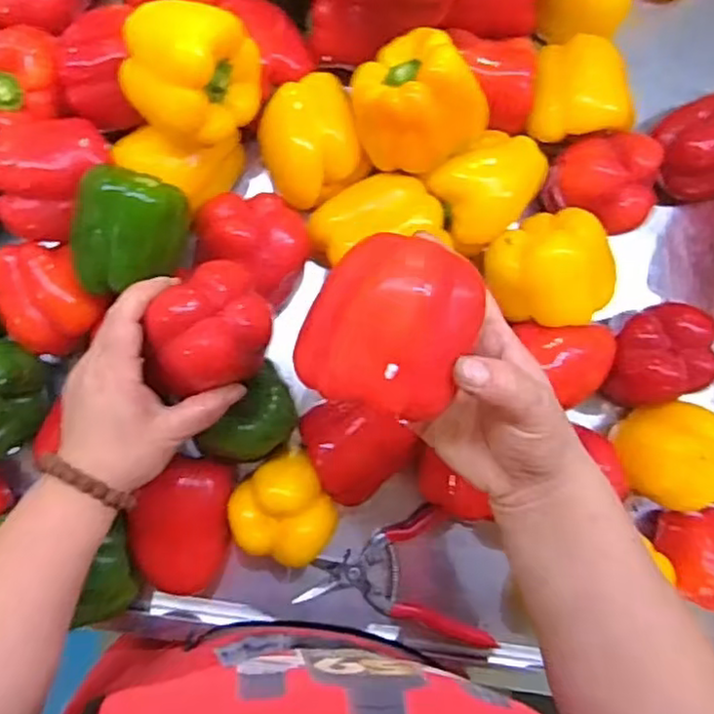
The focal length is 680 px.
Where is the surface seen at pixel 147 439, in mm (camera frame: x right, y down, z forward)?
(-130, 51, 422)

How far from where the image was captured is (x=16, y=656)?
14.61 inches

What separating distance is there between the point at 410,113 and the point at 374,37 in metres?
0.093

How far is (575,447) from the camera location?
1.221ft

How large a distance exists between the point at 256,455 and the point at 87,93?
0.297 meters

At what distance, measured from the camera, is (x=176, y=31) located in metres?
0.427

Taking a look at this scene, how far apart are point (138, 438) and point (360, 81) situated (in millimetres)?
294

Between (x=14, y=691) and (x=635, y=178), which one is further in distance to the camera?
(x=635, y=178)

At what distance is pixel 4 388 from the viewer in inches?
18.84

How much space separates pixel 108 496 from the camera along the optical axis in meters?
0.415

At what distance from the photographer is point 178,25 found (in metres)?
0.426

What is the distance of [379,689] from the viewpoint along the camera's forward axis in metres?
0.310

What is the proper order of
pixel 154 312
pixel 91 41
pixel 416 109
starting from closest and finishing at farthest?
pixel 154 312
pixel 416 109
pixel 91 41

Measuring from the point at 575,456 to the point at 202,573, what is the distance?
0.942ft

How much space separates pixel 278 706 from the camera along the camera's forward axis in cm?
29.4

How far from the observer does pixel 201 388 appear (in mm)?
434

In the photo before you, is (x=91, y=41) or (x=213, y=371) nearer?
(x=213, y=371)

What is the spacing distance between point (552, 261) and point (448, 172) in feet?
0.336

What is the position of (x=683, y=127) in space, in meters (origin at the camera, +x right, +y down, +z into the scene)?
(0.271, -0.191, 0.574)

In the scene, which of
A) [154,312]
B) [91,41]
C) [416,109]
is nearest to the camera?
[154,312]

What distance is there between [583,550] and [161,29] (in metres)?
0.403

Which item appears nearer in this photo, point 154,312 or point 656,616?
point 656,616

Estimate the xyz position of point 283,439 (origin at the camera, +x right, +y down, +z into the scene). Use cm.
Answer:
(-5.6, 6.2, 51.6)
